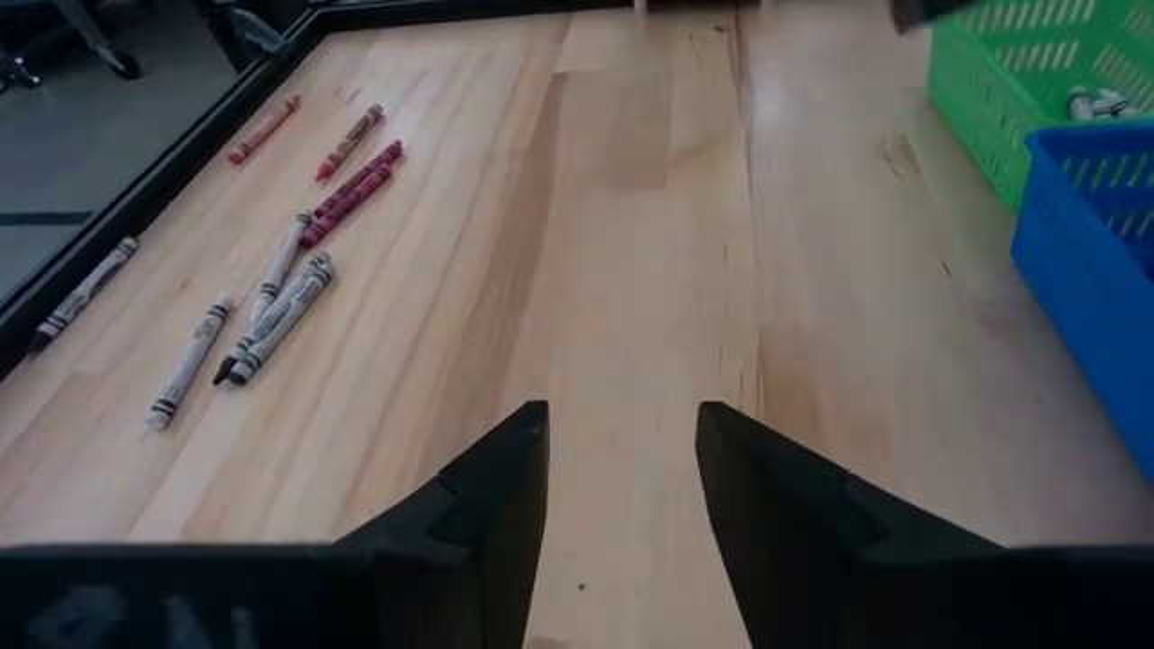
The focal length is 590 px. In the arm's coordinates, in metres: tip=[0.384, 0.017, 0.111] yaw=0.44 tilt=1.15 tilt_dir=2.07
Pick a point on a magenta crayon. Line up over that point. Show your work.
Magenta crayon: pixel (242, 152)
Spot straight below the gripper: (658, 635)
Gap right in the image ≈ -0.270 m
Gap up in the image ≈ 0.325 m
Image right, in the arm's axes = (cos(yaw), sin(yaw)) = (cos(0.44), sin(0.44)) = (0.905, 0.426)
Image up, in the arm's axes = (-sin(yaw), cos(yaw)) = (-0.426, 0.905)
Move = gap right × image right + gap up × image up = -0.270 × (0.905, 0.426) + 0.325 × (-0.426, 0.905) = (-0.383, 0.179) m
Goal = tip + move = (0.384, 0.017) + (-0.383, 0.179) = (0.001, 0.196) m
Distance to move = √((-0.383)² + 0.179²) = 0.423 m
Lined up before the move (within 0.02 m)? 0.423 ≥ 0.02, so no
